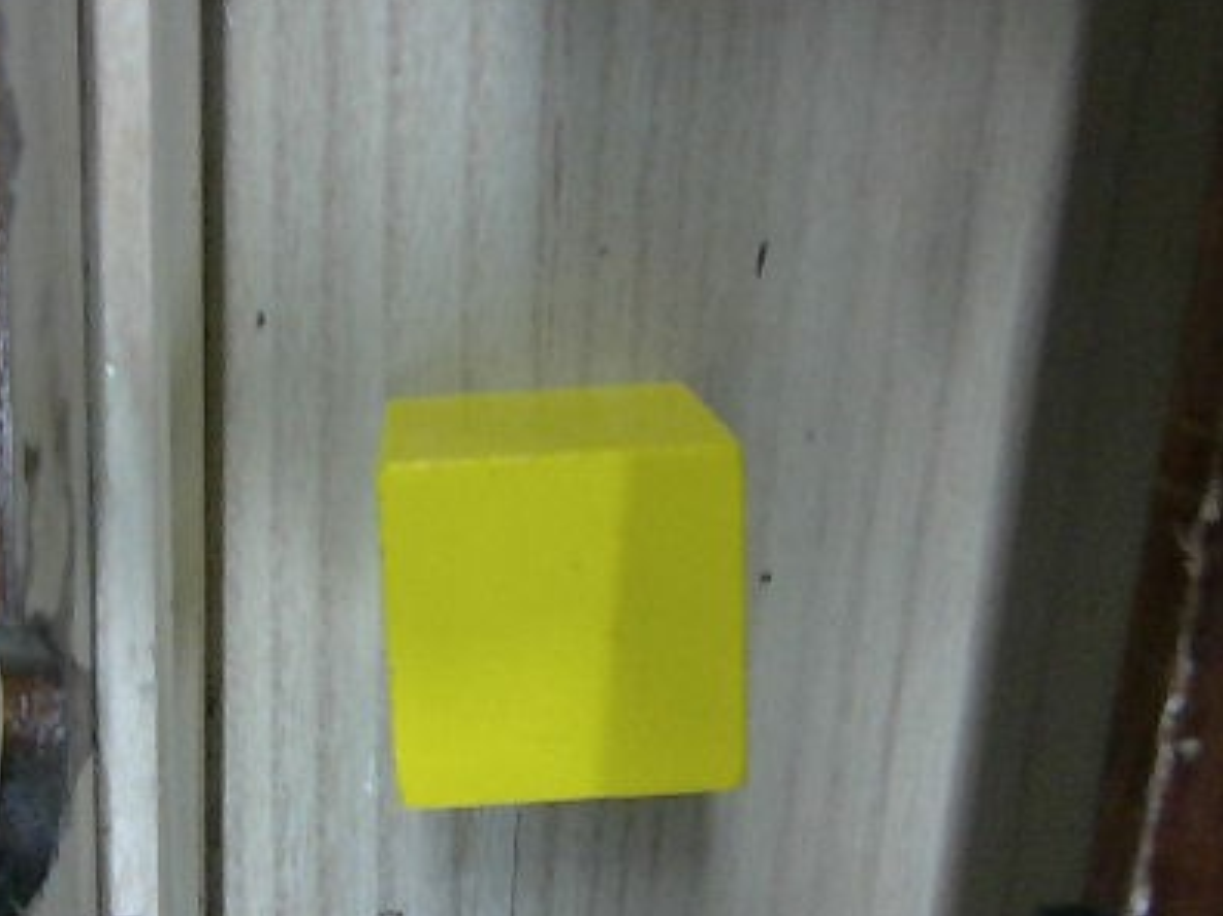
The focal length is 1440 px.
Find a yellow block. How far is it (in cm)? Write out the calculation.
Position in the image: (561, 527)
Edges: (385, 605), (740, 584)
Size in pixels = sqrt((740 - 385)**2 + (605 - 584)**2) = 356 px
Actual size ~ 4.8 cm
Depth = focal length * actual size / size in pixels = 1440 * 4.8 / 356 = 19.4 cm
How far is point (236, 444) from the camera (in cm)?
23.8
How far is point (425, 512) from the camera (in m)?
0.19
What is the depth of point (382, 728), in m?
0.25
